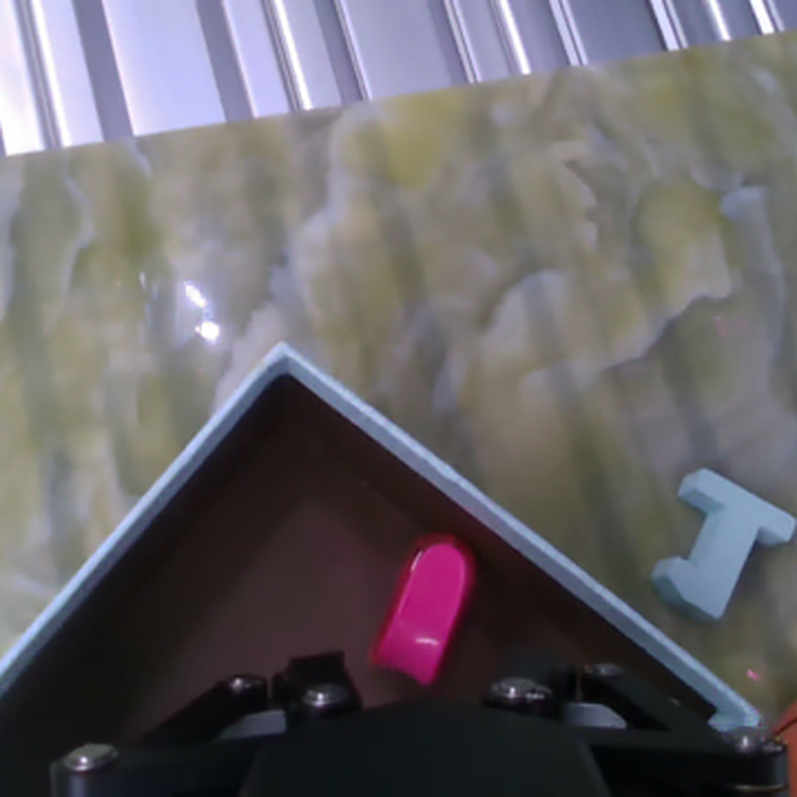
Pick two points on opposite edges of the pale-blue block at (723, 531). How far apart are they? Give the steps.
True size ≈ 4.2 cm
Edges: (682, 606), (747, 490)
Size in pixels = sqrt((747 - 682)^2 + (606 - 490)^2) = 133 px
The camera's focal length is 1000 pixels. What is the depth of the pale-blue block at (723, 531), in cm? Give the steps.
Distance from the camera = focal length * true size / size in pixels = 1000 * 4.2 / 133 = 31.6 cm
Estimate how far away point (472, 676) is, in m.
0.29
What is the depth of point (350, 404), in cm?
24.3
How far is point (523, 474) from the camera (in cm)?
31.5
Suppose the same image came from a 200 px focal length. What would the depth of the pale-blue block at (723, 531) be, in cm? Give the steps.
Distance from the camera = focal length * true size / size in pixels = 200 * 4.2 / 133 = 6.3 cm
